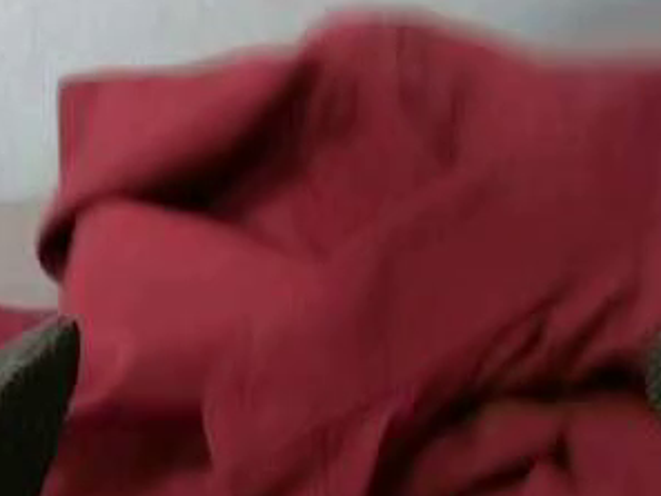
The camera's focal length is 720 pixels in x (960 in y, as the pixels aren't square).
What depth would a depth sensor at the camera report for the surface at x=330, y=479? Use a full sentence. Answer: The range from the camera to the surface at x=330, y=479 is 19.5 cm.
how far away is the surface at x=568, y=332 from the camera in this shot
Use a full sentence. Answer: The surface at x=568, y=332 appears at a camera distance of 22.1 cm.
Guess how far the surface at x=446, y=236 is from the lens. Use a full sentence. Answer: The camera is separated from the surface at x=446, y=236 by 22.2 cm.
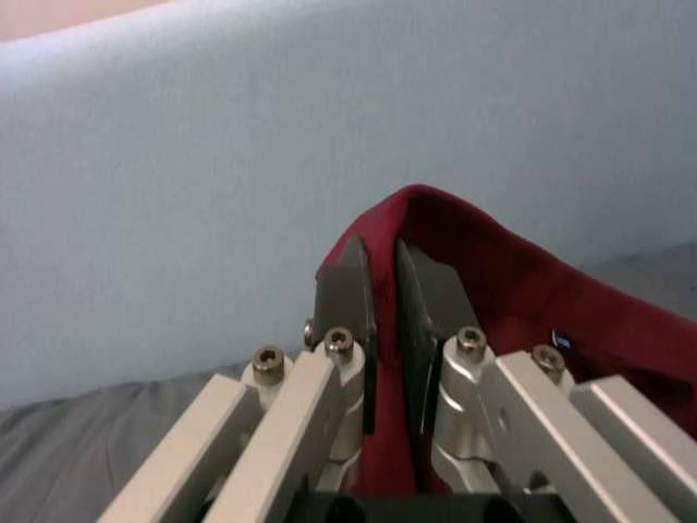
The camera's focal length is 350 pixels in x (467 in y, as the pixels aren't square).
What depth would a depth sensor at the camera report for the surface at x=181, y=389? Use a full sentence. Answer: The range from the camera to the surface at x=181, y=389 is 51.1 cm.
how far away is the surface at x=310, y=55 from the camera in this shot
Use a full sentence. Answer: The surface at x=310, y=55 appears at a camera distance of 43.6 cm.
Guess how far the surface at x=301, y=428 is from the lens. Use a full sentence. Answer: The camera is separated from the surface at x=301, y=428 by 6.7 cm.
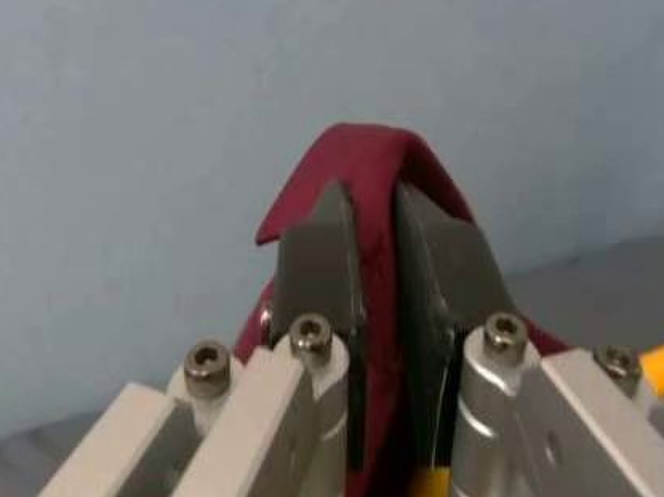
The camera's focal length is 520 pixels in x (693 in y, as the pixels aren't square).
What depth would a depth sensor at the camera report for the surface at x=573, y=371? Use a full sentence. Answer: The range from the camera to the surface at x=573, y=371 is 7.9 cm.
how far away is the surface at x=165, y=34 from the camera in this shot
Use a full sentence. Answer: The surface at x=165, y=34 appears at a camera distance of 46.7 cm.
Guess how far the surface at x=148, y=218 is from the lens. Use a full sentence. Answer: The camera is separated from the surface at x=148, y=218 by 51.7 cm.
